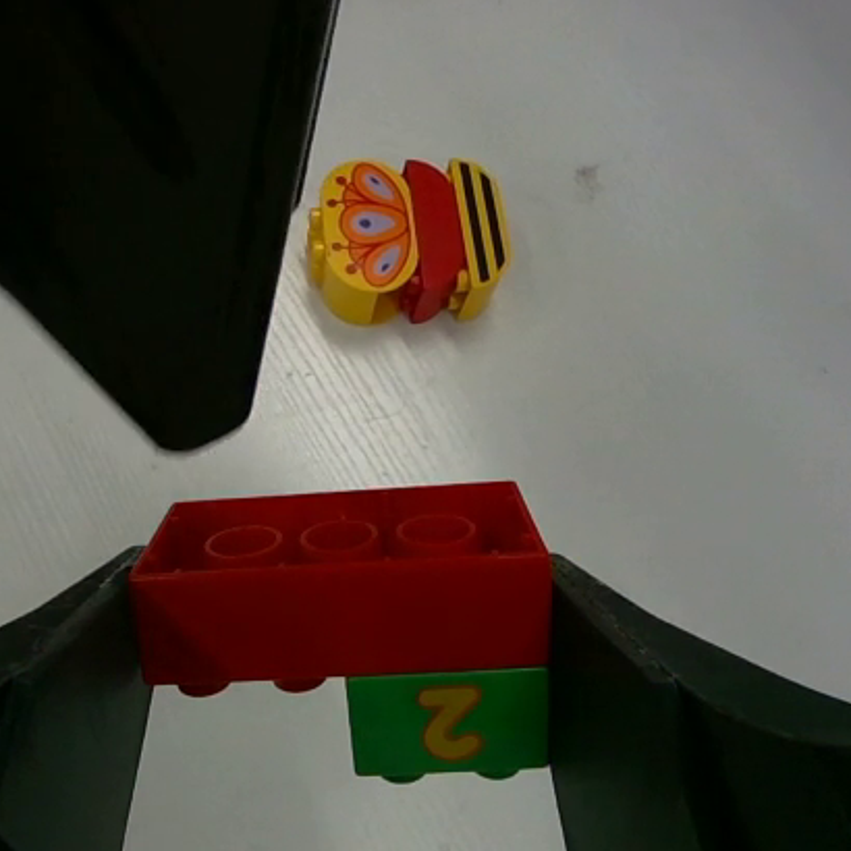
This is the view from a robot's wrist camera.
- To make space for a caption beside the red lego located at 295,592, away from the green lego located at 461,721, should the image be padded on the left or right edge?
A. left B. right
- A
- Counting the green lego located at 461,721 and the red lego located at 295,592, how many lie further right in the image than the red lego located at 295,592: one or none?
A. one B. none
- A
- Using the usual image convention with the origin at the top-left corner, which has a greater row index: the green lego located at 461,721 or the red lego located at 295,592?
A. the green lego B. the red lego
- A
